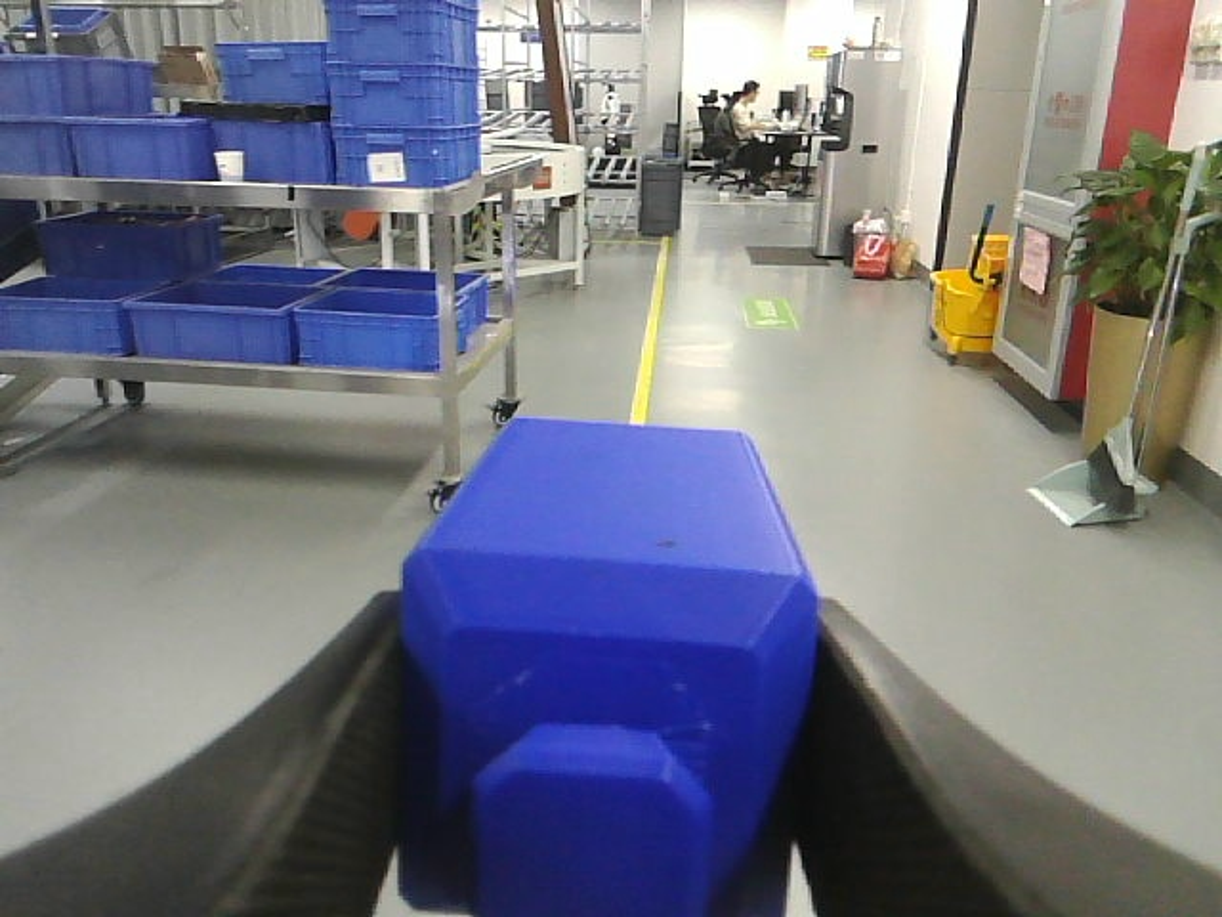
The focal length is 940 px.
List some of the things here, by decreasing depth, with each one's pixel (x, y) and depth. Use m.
blue plastic crate: [113, 243]; 2.832 m
green potted plant: [1121, 239]; 2.725 m
metal cart: [23, 375]; 2.639 m
blue plastic crate: [42, 314]; 2.612 m
blue plastic crate: [191, 321]; 2.574 m
blue plastic crate: [29, 146]; 2.565 m
blue plastic crate: [342, 325]; 2.555 m
blue plastic crate: [29, 85]; 2.537 m
blue plastic crate: [252, 71]; 2.537 m
blue plastic crate: [398, 157]; 2.519 m
white cup: [230, 165]; 2.506 m
blue plastic crate: [140, 148]; 2.505 m
blue plastic crate: [361, 94]; 2.481 m

